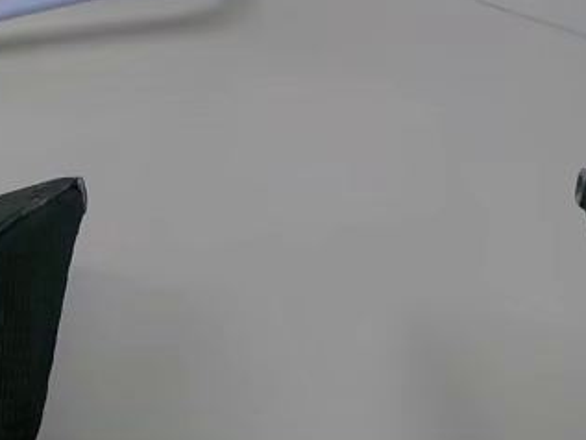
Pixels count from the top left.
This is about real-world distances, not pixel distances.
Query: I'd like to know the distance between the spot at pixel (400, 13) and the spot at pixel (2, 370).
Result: about 20.2 centimeters
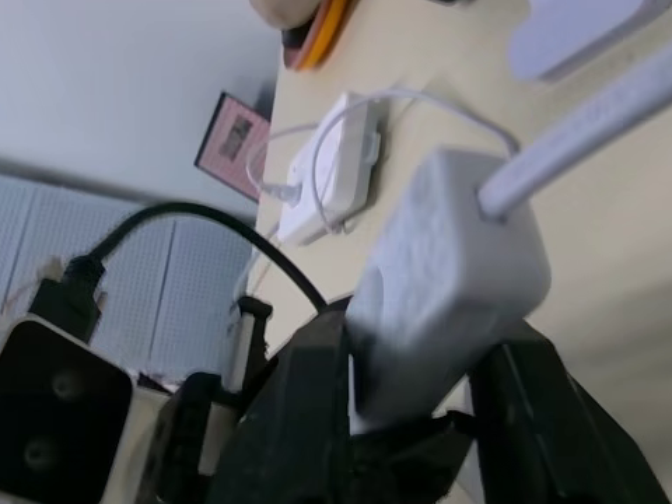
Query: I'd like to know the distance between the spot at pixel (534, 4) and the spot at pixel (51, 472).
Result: about 23.6 centimeters
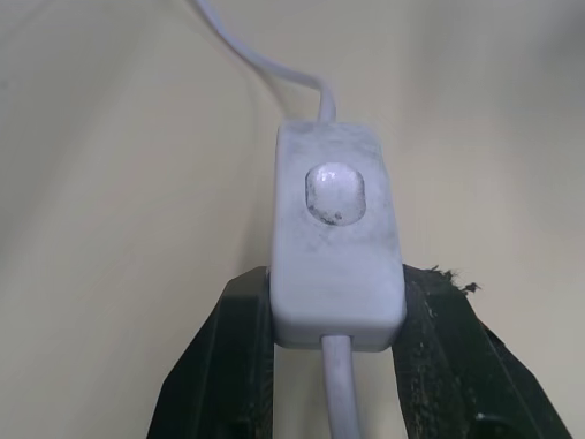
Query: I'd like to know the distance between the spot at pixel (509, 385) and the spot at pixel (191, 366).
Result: about 4.5 centimeters
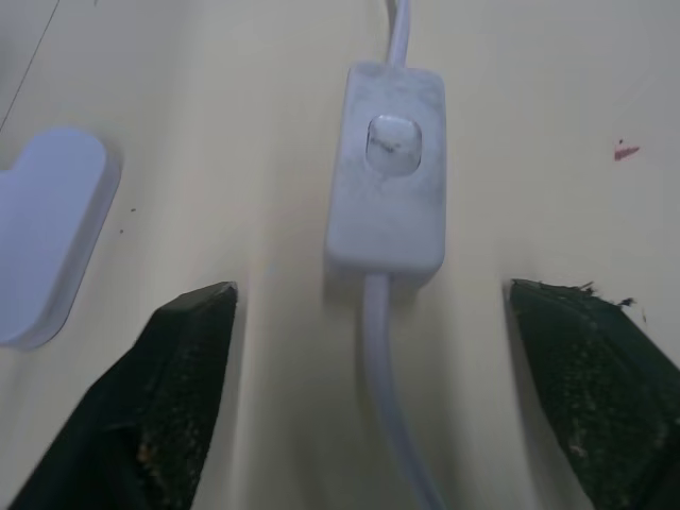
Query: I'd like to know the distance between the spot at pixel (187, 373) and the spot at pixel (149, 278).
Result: about 6.6 centimeters
